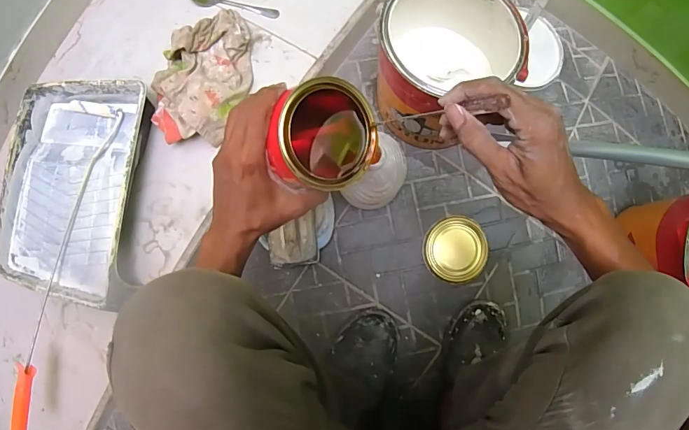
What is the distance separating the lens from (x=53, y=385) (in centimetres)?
61.6

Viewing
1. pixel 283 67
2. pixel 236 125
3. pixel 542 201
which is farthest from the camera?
pixel 283 67

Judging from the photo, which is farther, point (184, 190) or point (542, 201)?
point (184, 190)

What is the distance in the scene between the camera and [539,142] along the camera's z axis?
0.28 metres

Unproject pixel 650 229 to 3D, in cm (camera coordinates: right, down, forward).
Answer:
(47.4, 2.0, 54.5)

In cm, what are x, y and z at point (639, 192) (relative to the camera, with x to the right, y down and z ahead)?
(53.3, -4.4, 64.7)

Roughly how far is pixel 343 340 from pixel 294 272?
0.437 ft

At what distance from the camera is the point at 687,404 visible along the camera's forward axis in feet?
0.60

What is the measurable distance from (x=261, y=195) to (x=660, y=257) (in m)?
0.52

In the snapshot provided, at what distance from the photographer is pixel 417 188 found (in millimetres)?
670

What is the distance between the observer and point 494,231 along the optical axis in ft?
2.19

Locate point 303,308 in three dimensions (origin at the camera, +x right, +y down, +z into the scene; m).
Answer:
(-0.064, 0.148, 0.667)

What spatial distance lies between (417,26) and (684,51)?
477 millimetres

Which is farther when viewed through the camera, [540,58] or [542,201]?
[540,58]

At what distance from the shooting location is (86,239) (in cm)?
58.0

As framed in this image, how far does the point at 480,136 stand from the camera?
0.986 feet

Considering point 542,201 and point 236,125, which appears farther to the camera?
point 236,125

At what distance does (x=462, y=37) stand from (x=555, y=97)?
217 millimetres

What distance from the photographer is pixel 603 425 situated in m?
0.20

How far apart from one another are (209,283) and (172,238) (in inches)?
16.32

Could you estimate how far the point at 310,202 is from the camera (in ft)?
1.45

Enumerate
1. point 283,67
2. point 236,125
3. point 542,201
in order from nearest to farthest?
point 542,201, point 236,125, point 283,67

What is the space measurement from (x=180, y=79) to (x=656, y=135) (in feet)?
2.77
